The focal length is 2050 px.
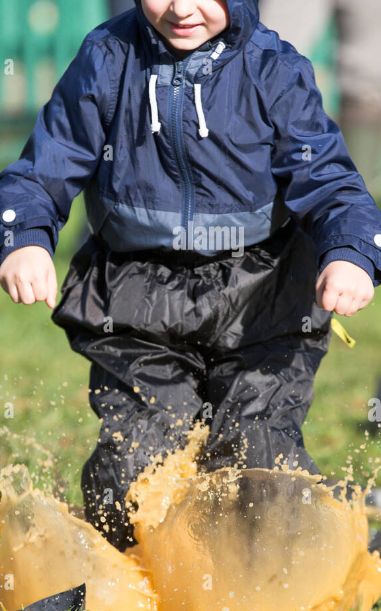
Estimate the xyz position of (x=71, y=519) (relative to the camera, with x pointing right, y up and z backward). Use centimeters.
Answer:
(-25, -46, -441)

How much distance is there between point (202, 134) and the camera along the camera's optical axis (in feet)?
13.9

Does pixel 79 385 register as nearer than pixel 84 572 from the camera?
No

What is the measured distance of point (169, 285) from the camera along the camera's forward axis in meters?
4.54

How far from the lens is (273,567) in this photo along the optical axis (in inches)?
167

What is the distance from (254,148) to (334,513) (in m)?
0.80

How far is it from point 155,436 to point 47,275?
23.2 inches

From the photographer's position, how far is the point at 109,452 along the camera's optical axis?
14.6ft

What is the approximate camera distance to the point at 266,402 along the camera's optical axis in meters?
4.53

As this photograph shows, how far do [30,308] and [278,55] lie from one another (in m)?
4.58

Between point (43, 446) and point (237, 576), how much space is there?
1.87m

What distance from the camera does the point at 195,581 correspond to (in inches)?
167

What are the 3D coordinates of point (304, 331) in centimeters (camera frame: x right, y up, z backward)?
(26, -6, -458)

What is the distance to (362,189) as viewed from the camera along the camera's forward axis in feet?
13.9

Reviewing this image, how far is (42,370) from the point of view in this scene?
7373 millimetres

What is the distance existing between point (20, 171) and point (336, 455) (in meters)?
2.13

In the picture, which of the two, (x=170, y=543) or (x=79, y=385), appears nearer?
(x=170, y=543)

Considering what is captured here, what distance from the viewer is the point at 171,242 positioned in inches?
174

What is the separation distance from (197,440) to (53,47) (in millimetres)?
11366

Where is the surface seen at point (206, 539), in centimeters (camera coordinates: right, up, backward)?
(3, -49, -427)
